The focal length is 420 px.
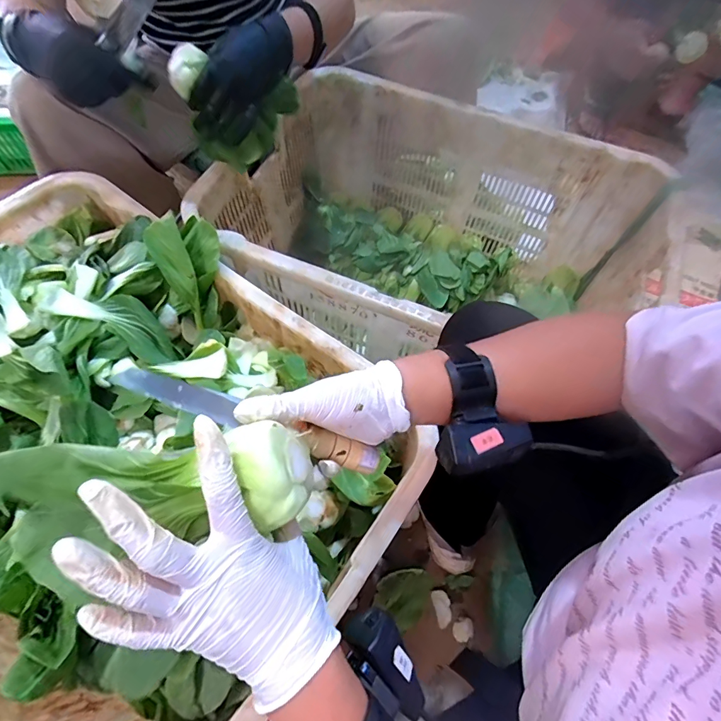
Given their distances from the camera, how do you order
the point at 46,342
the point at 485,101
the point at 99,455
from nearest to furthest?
the point at 99,455
the point at 46,342
the point at 485,101

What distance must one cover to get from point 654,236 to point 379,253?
47.6cm

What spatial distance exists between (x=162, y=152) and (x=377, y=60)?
0.447 m

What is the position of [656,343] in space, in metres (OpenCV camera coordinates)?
(0.209, -0.012, 0.294)

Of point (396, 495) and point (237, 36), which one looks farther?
point (237, 36)

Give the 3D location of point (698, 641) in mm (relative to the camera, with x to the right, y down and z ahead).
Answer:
(173, 144, 213)

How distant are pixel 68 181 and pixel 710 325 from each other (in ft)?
2.496

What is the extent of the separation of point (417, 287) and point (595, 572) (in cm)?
66.3

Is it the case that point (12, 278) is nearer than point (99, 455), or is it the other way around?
point (99, 455)

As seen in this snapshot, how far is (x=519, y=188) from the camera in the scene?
79.7 cm

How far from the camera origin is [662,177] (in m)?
0.653

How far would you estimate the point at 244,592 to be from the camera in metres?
0.238

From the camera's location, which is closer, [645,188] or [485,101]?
[645,188]

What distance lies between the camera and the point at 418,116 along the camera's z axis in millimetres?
749

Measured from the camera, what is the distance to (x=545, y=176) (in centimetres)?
76.0

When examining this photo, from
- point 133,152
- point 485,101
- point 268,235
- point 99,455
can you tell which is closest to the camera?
point 99,455

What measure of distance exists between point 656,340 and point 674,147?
55.24 inches

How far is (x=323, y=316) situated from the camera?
649 mm

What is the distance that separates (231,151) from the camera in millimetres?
582

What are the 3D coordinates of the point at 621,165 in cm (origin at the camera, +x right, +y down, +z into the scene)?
(42.3, -31.7, 67.8)

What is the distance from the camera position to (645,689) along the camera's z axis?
0.723ft

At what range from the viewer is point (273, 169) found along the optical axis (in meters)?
0.754

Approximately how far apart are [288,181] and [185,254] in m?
0.386
